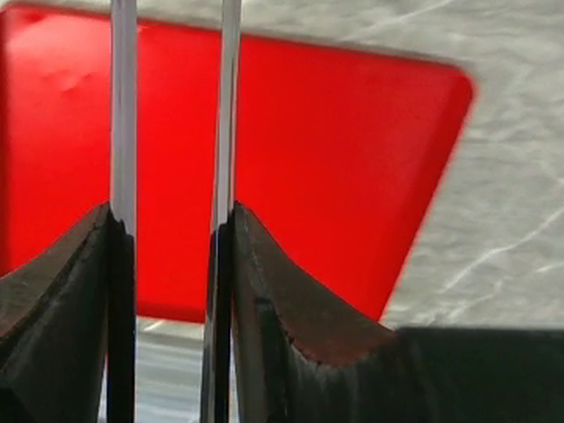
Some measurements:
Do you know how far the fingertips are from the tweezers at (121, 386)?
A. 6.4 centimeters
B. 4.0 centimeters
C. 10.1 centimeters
B.
